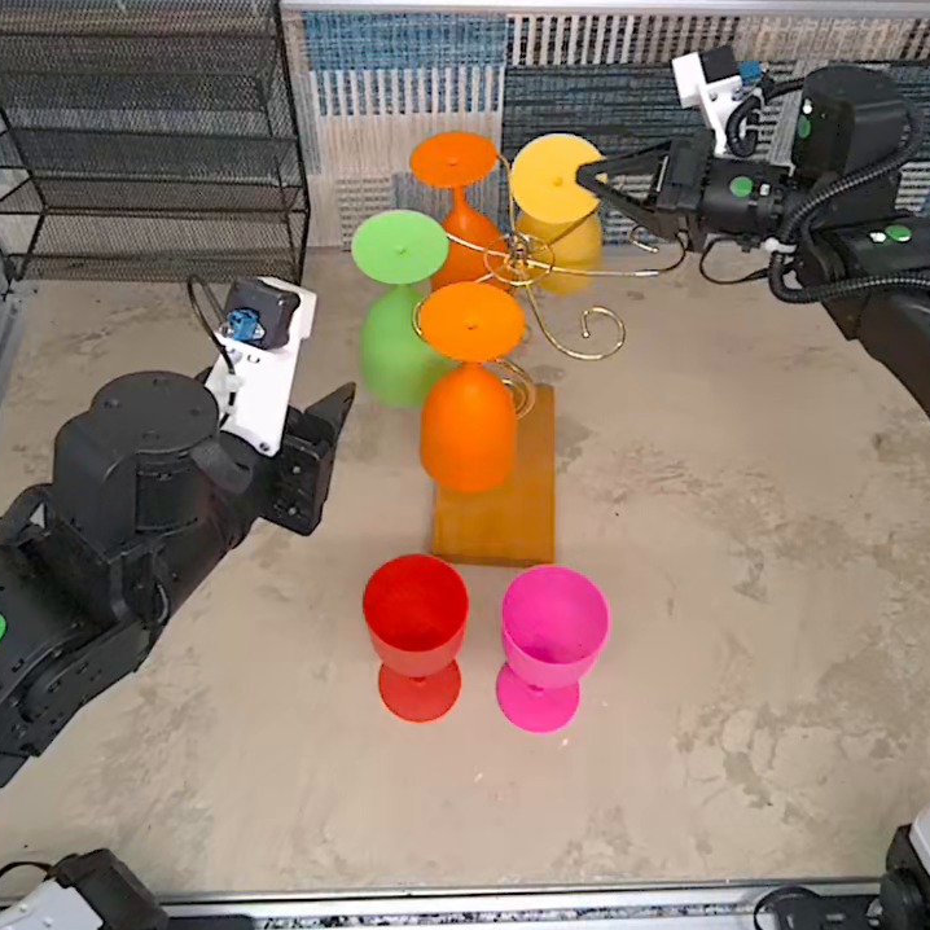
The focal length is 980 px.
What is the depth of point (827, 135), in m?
0.648
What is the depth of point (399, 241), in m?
0.767
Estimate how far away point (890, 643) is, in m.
0.914
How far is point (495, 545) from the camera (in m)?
0.969
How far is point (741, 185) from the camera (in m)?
0.705
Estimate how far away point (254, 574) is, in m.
0.960
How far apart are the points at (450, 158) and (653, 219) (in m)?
0.201
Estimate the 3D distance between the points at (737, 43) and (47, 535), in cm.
89.3
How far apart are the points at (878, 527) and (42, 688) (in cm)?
84.6
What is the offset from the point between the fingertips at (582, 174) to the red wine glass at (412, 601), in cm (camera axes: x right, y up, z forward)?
-13.4, -33.7, 0.4
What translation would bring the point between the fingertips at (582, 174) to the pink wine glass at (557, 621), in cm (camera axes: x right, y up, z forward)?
-1.4, -36.2, 3.9
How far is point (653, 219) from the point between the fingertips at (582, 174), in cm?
7.7
